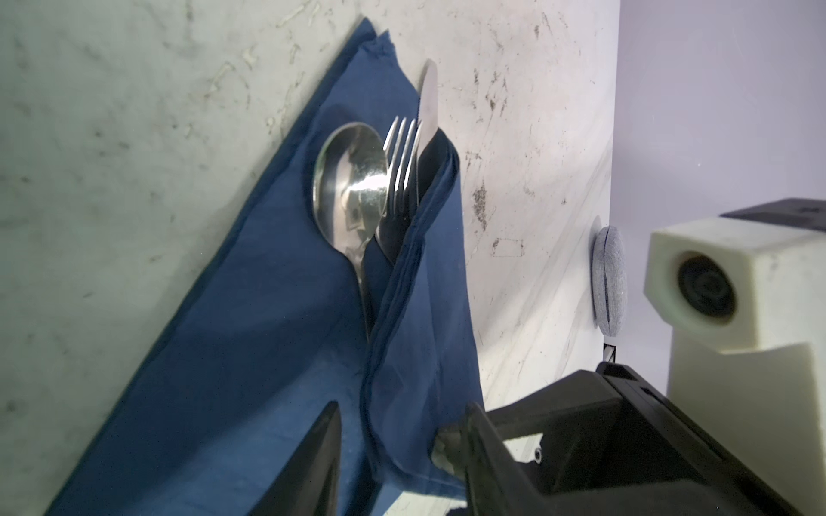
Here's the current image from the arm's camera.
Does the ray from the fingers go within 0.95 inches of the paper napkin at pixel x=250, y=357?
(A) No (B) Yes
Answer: (A)
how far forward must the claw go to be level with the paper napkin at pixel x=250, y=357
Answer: 1.2 centimetres
